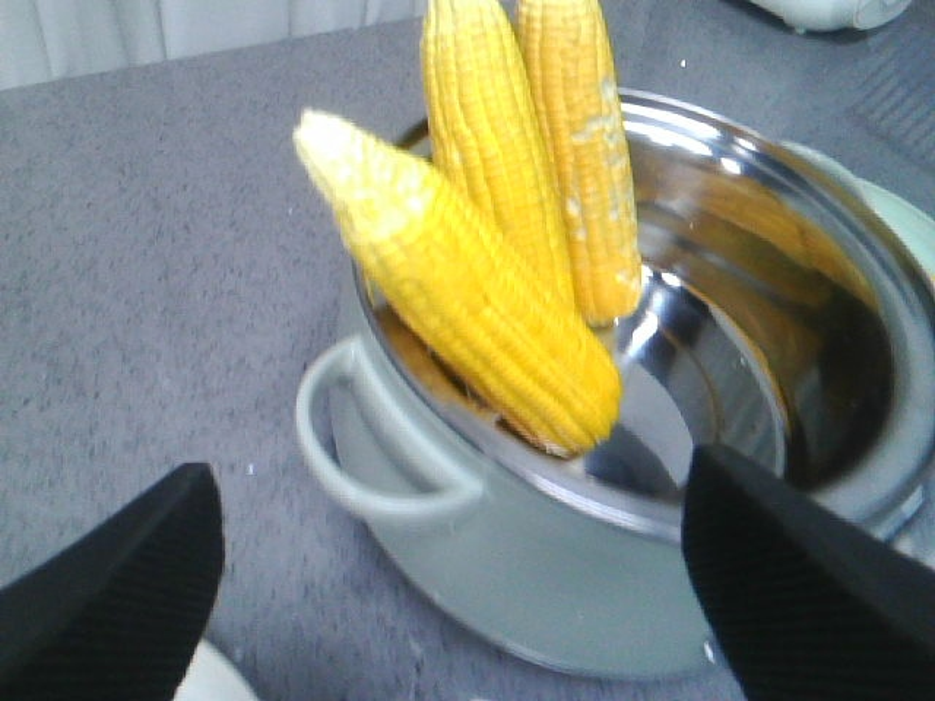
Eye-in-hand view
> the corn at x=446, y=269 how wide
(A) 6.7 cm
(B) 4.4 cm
(B)
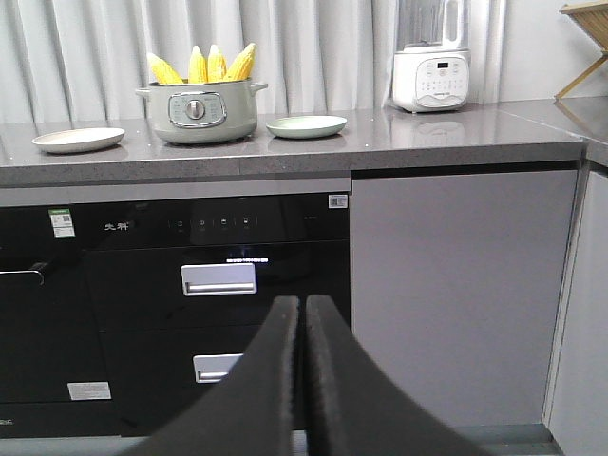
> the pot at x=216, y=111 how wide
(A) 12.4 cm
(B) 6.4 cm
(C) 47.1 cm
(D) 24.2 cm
(A)
